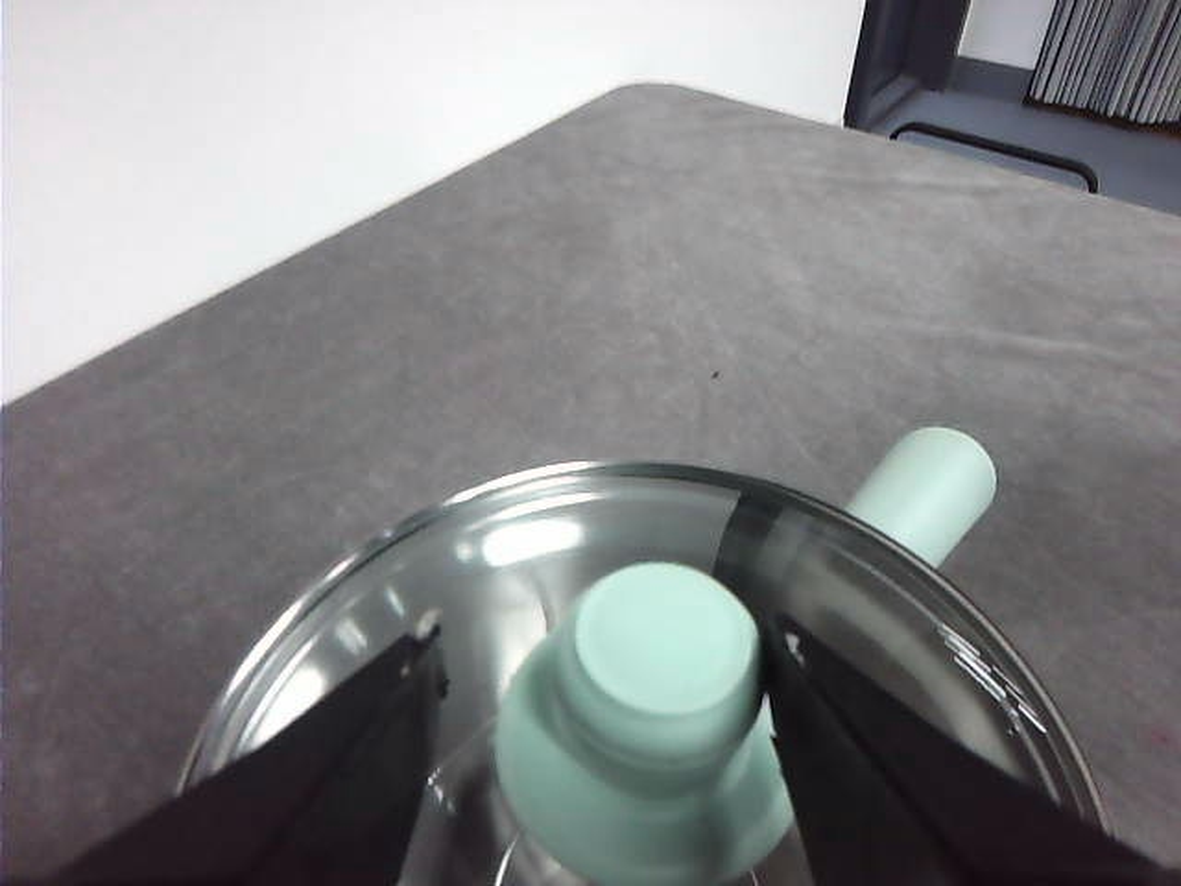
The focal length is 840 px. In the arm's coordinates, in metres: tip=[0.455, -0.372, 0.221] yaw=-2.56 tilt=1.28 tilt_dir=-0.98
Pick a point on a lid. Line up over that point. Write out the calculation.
Lid: at (502, 558)
Going straight down, the gripper lands at: (611, 645)
Offset right in the image ≈ -0.026 m
Offset up in the image ≈ 0.060 m
Image right, in the arm's axes = (cos(yaw), sin(yaw)) = (cos(-2.56), sin(-2.56)) = (-0.836, -0.549)
Image up, in the arm's axes = (-sin(yaw), cos(yaw)) = (0.549, -0.836)
Move = offset right · image right + offset up · image up = -0.026 · (-0.836, -0.549) + 0.060 · (0.549, -0.836) = (0.055, -0.036) m
New position = tip + move = (0.455, -0.372) + (0.055, -0.036) = (0.510, -0.408) m
Distance to move = √(0.055² + (-0.036)²) = 0.066 m
Lined up to begin with (within 0.02 m)? 0.066 ≥ 0.02, so no
